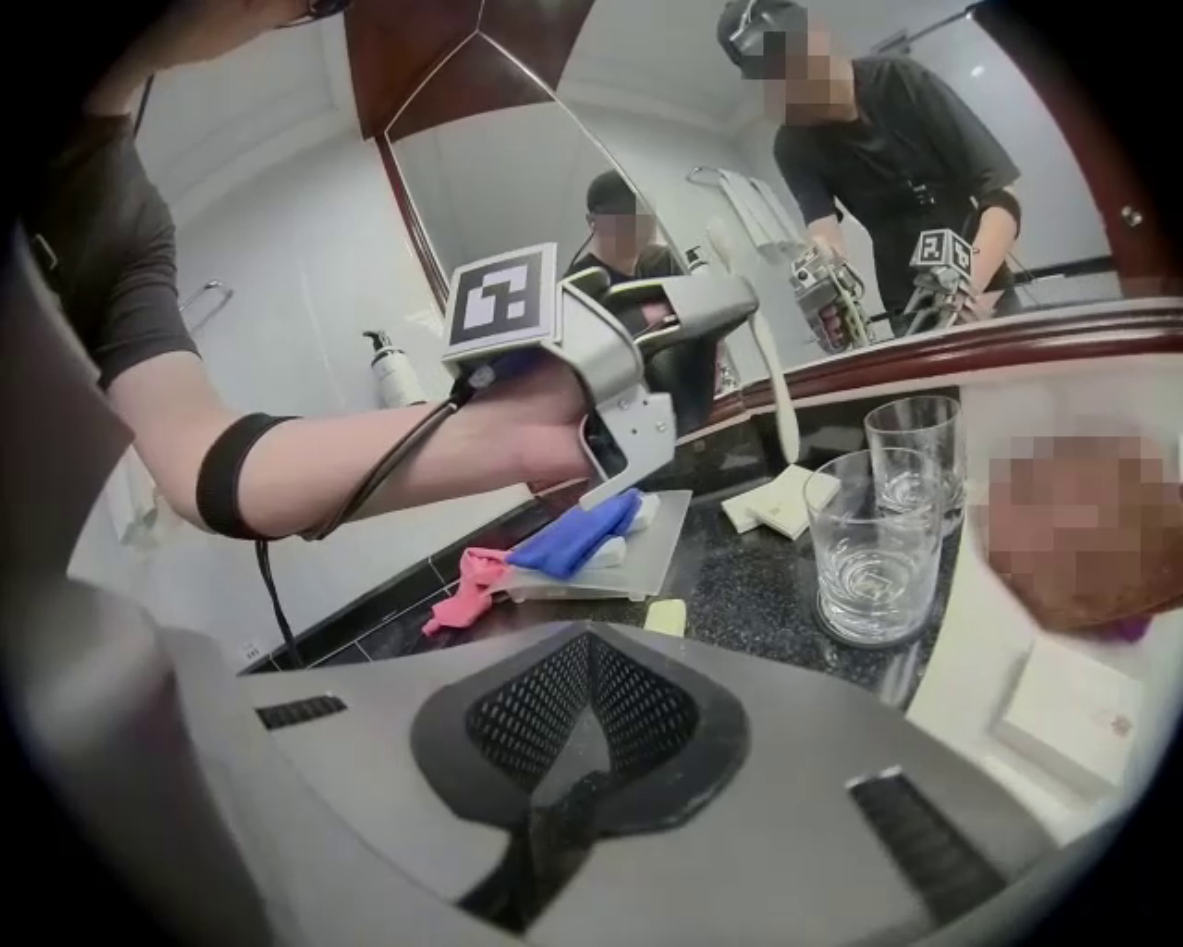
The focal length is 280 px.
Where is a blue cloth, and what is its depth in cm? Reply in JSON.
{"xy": [561, 550], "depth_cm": 28.6}
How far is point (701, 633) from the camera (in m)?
0.191
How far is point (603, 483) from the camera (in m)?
0.145
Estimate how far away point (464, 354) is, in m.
0.124
